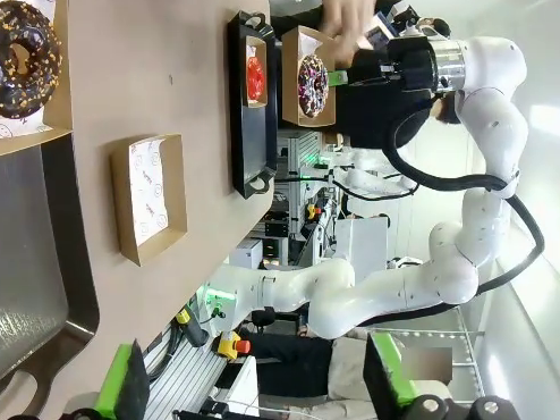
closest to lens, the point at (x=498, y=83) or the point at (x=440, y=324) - The point at (x=498, y=83)
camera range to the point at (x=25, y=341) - 12.0 in
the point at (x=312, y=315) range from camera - 39.9 in
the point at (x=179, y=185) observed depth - 21.9 in
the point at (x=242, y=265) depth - 96.5 in
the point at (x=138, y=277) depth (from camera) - 19.9 in
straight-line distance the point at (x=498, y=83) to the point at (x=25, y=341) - 28.7 in
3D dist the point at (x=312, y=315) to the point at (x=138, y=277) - 23.6 in
